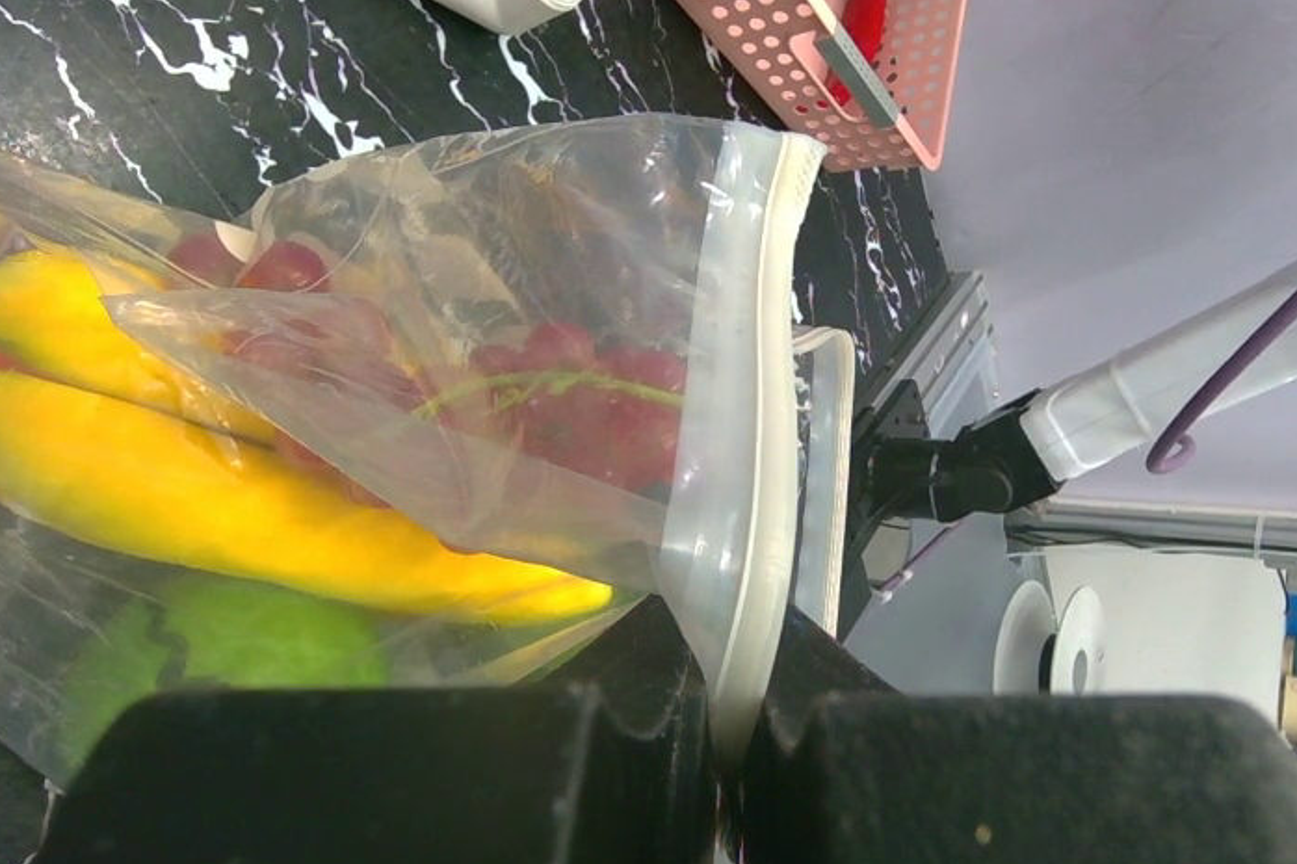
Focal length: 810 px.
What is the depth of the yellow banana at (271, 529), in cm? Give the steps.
Real span: about 2.8 cm
Endpoints: (257, 578), (289, 467)
Span in the image = sqrt((289 - 257)^2 + (578 - 467)^2) = 116 px
Distance = focal length * real span / span in the image = 810 * 2.8 / 116 = 19.6 cm
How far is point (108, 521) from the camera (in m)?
0.200
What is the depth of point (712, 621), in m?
0.086
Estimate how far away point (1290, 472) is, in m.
0.760
